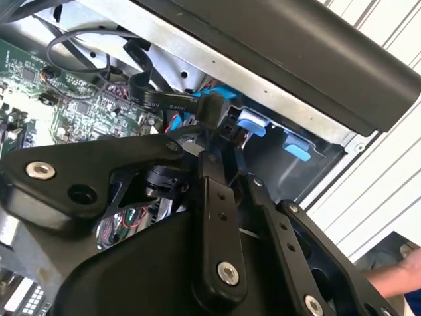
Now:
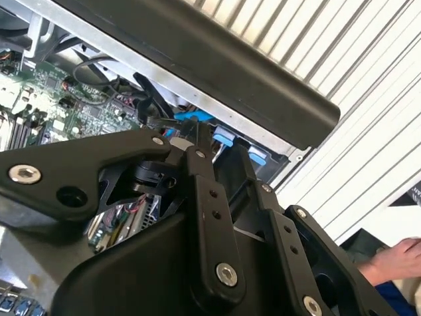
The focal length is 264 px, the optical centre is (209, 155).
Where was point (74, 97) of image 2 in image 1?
[57, 91]
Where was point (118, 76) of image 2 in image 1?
[108, 62]
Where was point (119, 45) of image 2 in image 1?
out of view
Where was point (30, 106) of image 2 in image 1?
[6, 105]
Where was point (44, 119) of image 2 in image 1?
[25, 120]
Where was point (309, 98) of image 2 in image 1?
[377, 58]
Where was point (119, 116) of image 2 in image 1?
[112, 111]
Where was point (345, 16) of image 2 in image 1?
out of view
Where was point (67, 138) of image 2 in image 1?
[52, 142]
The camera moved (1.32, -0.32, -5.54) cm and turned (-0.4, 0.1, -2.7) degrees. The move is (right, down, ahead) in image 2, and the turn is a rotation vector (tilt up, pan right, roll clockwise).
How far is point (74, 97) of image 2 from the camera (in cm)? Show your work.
Same point in image 1: (57, 91)
Lens distortion: small
With the camera's turn undone = (57, 91) rotated by (0.4, -0.1, 2.7) degrees = (59, 82)
Shift in x = 59 − 74 = -15 px
Pixels from centre = 59 − 209 = -150 px
Depth = (focal length × move right − pixels from centre × move ahead) ÷ shift = (264 × 1.32 − (-150) × (-5.54)) ÷ (-15) = (348.48 − 831) ÷ (-15) = -482.52 ÷ (-15) = 32.2 cm
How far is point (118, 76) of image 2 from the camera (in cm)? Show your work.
Same point in image 1: (108, 62)
Lens distortion: small
With the camera's turn undone = (108, 62) rotated by (0.4, -0.1, 2.7) degrees = (112, 55)
Shift in y = 55 − 76 = -21 px
Pixels from centre = 55 − 155 = -100 px
Depth = (focal length × move down − pixels from centre × move ahead) ÷ shift = (264 × (-0.32) − (-100) × (-5.54)) ÷ (-21) = (-84.48 − 554) ÷ (-21) = -638.48 ÷ (-21) = 30.4 cm
